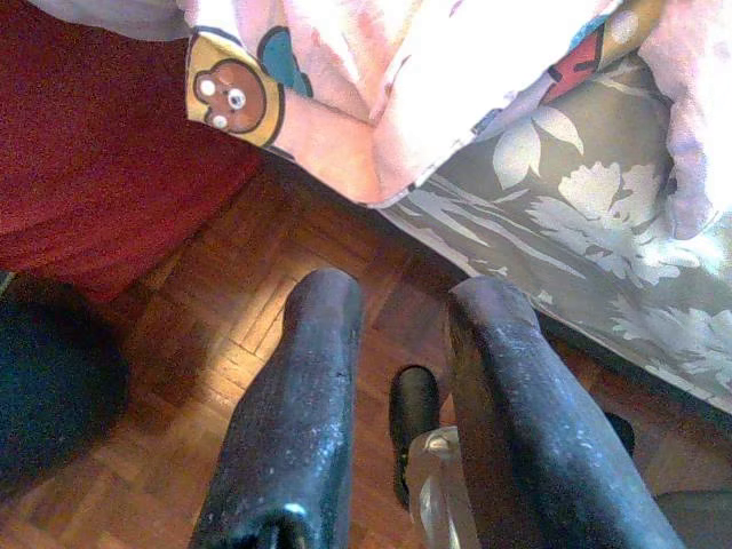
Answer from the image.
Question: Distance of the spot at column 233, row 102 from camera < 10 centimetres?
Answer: No

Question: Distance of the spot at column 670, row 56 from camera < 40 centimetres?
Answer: Yes

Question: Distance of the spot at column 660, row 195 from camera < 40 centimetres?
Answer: Yes

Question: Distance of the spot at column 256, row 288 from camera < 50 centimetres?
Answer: No

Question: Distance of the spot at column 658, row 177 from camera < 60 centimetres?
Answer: Yes

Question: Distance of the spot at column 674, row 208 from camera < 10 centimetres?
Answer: No

